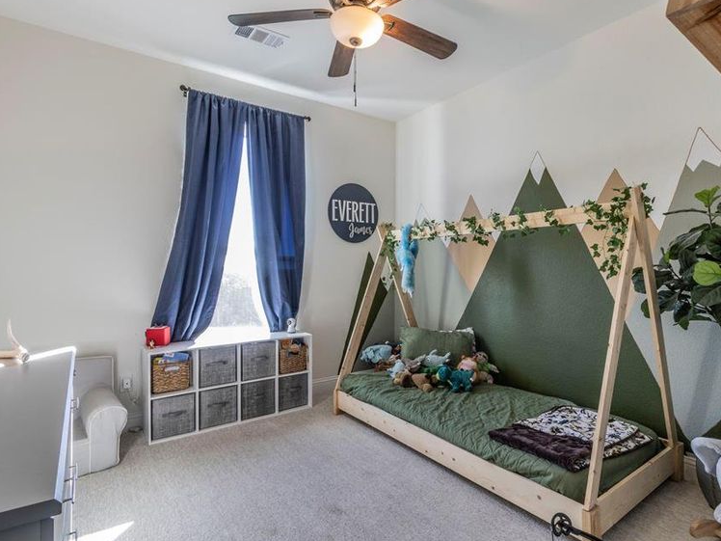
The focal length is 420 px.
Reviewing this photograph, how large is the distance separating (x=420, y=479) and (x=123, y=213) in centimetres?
283

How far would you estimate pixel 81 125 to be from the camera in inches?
120

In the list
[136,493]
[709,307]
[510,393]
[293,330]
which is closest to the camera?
[709,307]

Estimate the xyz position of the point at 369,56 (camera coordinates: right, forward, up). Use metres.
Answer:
(0.07, 3.20, 1.63)

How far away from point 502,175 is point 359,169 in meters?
1.51

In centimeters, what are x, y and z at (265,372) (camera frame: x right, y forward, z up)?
(-80, 353, -87)

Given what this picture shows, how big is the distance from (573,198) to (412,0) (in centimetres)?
176

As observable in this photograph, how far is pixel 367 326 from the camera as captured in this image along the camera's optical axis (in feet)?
14.5

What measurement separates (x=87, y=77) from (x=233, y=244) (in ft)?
5.19

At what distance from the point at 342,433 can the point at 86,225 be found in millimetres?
2432

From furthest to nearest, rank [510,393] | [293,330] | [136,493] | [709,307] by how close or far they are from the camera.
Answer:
[293,330]
[510,393]
[136,493]
[709,307]

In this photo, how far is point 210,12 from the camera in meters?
2.69

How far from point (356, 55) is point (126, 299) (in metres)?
2.54

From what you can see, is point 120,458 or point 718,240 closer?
point 718,240

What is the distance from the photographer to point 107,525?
2.09 metres

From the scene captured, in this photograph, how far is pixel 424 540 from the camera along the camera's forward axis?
197 cm

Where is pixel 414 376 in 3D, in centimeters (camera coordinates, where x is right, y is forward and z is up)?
(44, 332, -85)

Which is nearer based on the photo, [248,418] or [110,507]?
[110,507]

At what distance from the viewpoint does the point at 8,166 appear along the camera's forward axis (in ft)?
9.22

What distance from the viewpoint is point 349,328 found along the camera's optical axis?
4.32 metres

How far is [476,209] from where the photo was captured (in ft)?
12.4

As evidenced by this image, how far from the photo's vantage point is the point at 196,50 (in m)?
3.16

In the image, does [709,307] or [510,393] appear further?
[510,393]
